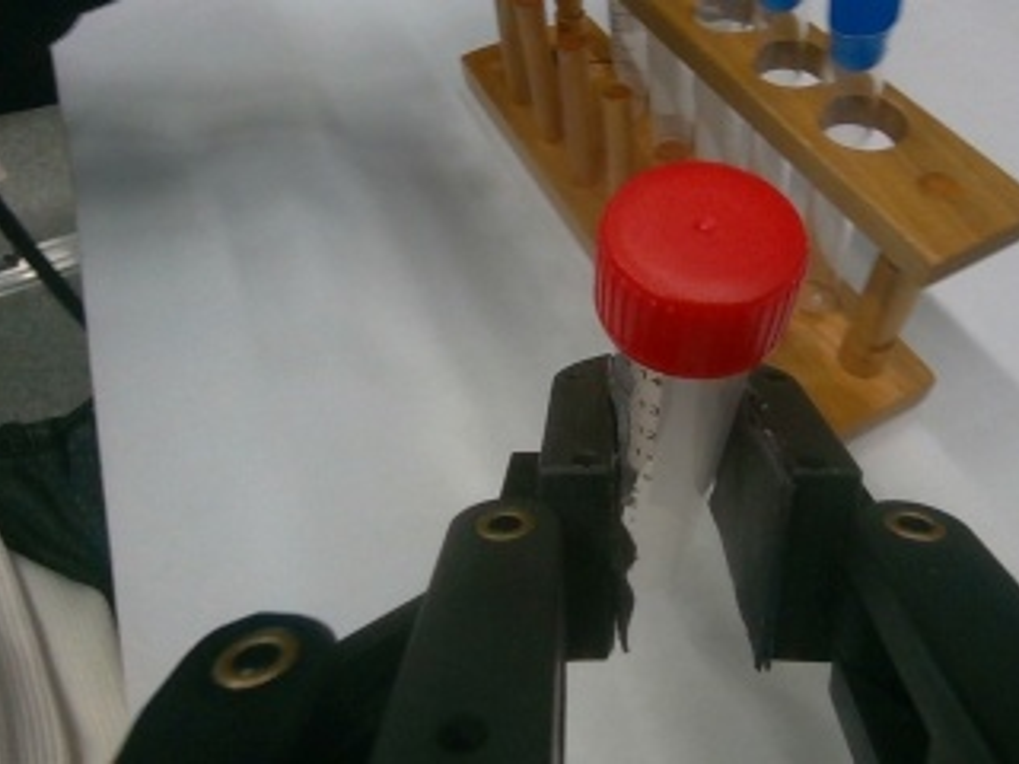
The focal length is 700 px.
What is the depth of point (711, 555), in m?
0.203
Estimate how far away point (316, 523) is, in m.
0.213
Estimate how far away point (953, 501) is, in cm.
21.0
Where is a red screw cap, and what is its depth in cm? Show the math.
Position in the image: (702, 240)
Edges: (689, 377), (711, 162)
Size in pixels = √((711 − 689)² + (377 − 162)²) = 216 px
Physical size ≈ 2.0 cm
Depth = focal length × physical size ÷ size in pixels = 700 × 2.0 ÷ 216 = 6.5 cm
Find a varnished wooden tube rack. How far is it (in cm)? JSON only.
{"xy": [937, 205], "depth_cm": 15.9}
